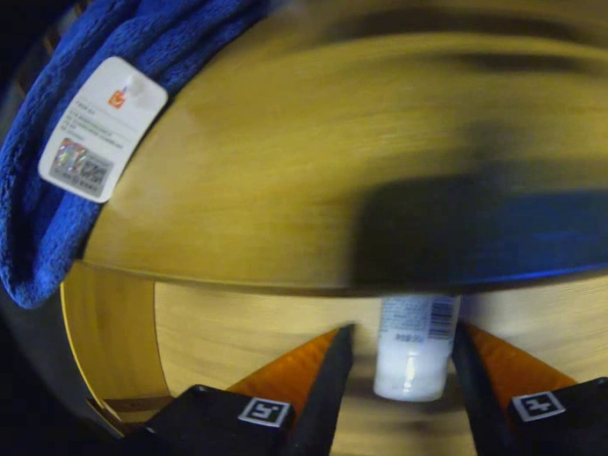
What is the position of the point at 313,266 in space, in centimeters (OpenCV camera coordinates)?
(0.1, 0.7, 4.7)

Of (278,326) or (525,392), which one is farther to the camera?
(278,326)

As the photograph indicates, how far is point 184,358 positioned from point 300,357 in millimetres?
172

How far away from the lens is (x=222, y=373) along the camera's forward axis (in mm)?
204

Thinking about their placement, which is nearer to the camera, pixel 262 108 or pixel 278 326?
pixel 262 108

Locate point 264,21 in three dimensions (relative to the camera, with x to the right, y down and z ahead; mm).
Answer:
(-30, -107, 100)

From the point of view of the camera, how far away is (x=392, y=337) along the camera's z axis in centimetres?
10.7

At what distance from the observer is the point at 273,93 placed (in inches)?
2.69

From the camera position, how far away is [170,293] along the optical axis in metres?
0.248

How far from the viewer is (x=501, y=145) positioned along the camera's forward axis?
3.8 centimetres

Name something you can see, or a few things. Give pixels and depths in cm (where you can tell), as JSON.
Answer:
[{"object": "white bottle", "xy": [414, 350], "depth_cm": 10.0}, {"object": "blue towel", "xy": [93, 112]}, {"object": "wooden countertop", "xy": [322, 156], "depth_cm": 5.3}]

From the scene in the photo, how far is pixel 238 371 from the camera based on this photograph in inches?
7.79

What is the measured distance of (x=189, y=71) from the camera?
0.093 meters

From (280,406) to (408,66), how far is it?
0.111 m

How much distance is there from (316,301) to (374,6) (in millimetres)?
184

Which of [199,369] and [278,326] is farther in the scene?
[199,369]

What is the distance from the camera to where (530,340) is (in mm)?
115

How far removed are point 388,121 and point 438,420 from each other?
0.189 metres
